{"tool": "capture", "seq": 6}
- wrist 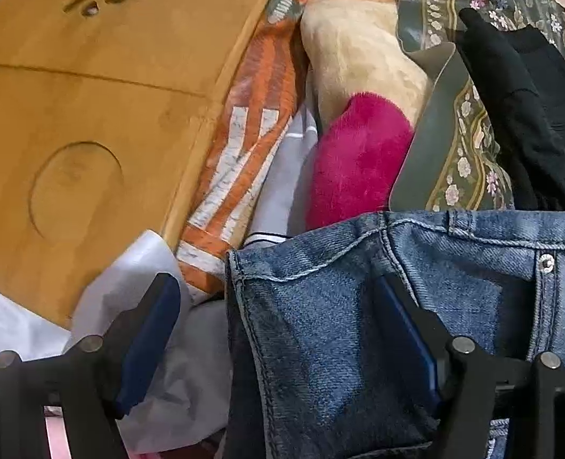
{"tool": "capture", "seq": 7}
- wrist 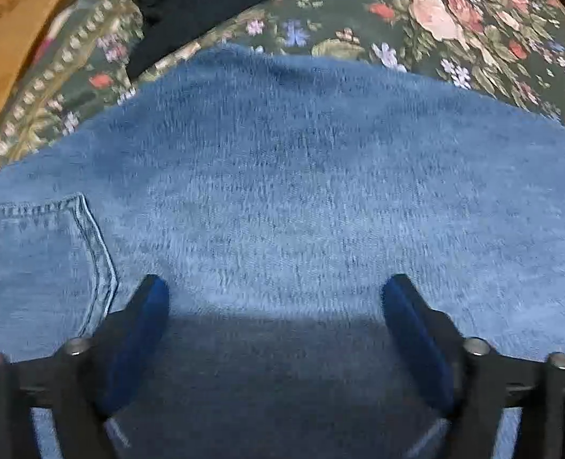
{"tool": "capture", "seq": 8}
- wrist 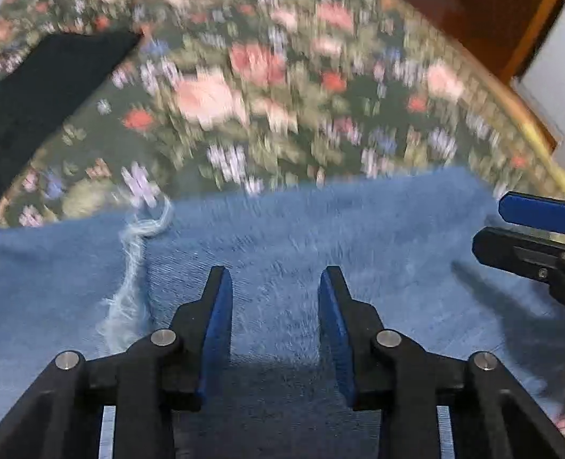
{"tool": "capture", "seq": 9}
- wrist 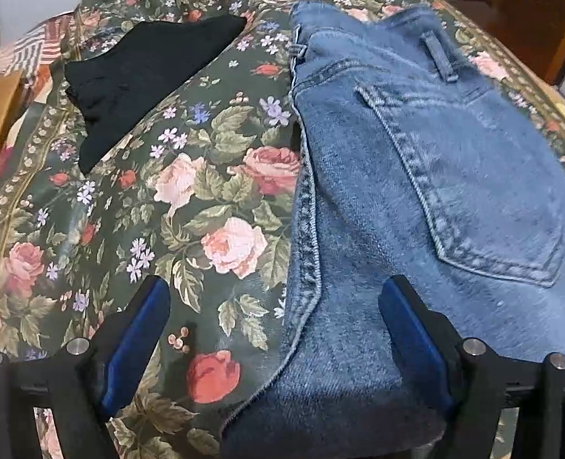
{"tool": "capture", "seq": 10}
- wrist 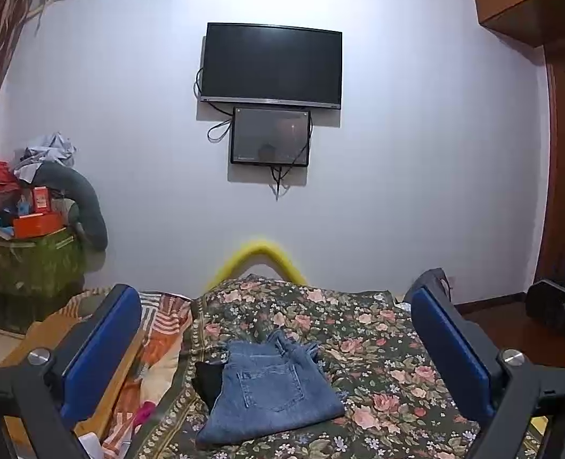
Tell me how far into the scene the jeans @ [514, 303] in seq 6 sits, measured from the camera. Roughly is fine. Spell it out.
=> Nine centimetres.
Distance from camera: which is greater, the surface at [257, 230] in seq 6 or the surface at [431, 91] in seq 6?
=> The surface at [257, 230] in seq 6.
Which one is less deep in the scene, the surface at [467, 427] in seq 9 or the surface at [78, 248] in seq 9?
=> The surface at [467, 427] in seq 9.
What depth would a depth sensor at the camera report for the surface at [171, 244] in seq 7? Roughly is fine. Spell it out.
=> Twelve centimetres.
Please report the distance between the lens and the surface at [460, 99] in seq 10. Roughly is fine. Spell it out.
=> One hundred seventy-two centimetres.
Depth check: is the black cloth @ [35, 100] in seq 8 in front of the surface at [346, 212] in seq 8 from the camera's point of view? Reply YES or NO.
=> NO.
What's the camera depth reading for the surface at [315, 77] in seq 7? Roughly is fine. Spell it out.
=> Fourteen centimetres.
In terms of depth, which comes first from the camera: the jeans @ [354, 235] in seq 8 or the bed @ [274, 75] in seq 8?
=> The jeans.
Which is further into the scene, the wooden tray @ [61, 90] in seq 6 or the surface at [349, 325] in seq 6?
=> The wooden tray @ [61, 90] in seq 6.
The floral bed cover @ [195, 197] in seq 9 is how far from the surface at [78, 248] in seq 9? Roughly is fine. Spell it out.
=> Thirteen centimetres.
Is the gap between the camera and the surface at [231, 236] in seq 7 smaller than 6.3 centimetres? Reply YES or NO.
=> NO.
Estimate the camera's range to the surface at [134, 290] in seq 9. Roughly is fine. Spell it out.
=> Seventeen centimetres.
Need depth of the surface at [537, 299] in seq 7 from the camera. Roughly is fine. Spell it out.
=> Eleven centimetres.
